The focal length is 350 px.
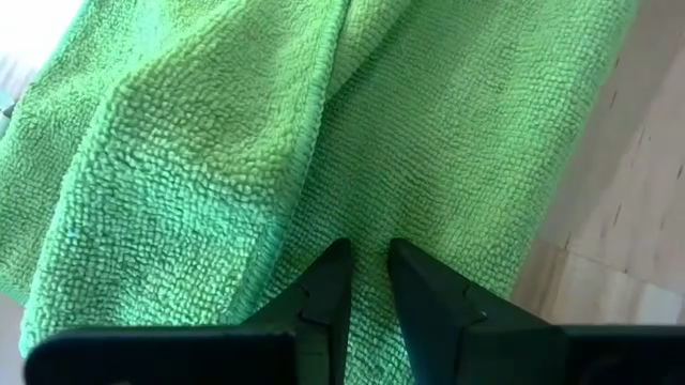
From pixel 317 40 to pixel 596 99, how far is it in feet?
0.294

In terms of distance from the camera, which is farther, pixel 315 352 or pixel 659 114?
pixel 659 114

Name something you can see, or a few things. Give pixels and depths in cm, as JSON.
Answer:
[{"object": "cloth", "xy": [367, 257], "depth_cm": 10.7}]

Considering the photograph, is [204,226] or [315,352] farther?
[204,226]

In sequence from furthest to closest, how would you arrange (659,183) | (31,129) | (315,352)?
(31,129) → (659,183) → (315,352)

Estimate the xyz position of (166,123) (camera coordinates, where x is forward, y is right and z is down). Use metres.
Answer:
(0.101, -0.053, -0.021)

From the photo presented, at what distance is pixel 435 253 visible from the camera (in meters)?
0.103

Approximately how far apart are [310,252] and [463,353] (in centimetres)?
6.2

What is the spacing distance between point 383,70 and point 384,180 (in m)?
0.040

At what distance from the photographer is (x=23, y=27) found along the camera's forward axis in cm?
13.6

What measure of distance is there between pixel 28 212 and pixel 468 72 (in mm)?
165

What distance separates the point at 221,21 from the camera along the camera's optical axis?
114 millimetres

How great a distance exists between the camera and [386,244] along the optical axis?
4.23 inches

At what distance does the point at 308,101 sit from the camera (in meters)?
0.110

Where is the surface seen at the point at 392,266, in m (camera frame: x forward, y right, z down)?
(0.101, 0.014, 0.021)

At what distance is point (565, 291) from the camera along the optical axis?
3.78 inches

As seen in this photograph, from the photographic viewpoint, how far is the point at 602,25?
103 mm

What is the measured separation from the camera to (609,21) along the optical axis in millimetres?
103
